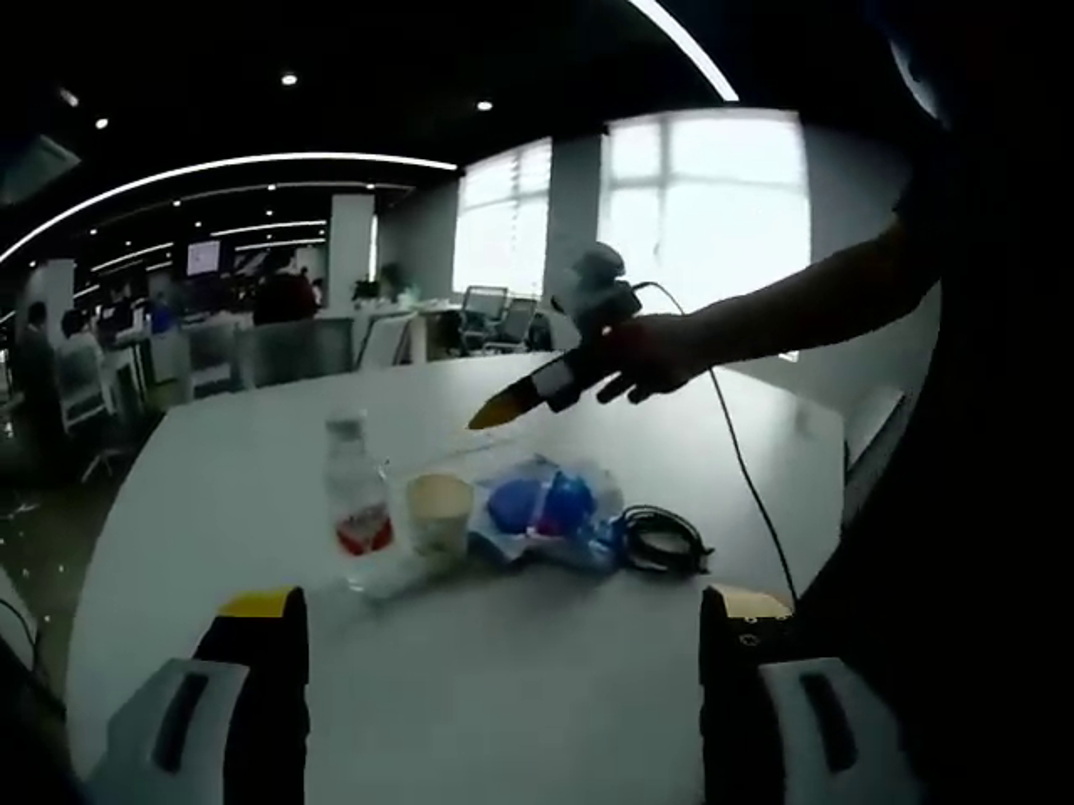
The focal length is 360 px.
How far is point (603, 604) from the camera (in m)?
0.295
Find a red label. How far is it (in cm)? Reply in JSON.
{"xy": [366, 539], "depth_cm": 26.8}
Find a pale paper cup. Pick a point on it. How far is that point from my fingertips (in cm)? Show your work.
Where the fingertips would meet: at (519, 556), depth ≈ 12.4 cm
Pale paper cup: at (438, 514), depth ≈ 30.1 cm
Forward = object depth - fingertip depth = 30.1 - 12.4 = 17.7 cm
Right of the fingertips ≈ -7.5 cm
Down from the fingertips ≈ 3.3 cm
Total distance = sqrt(forward^2 + right^2 + down^2) = sqrt(17.7^2 + (-7.5)^2 + 3.3^2) = 19.5 cm
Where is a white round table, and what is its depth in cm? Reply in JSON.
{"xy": [554, 706], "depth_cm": 20.0}
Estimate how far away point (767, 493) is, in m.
0.456
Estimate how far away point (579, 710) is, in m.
0.197
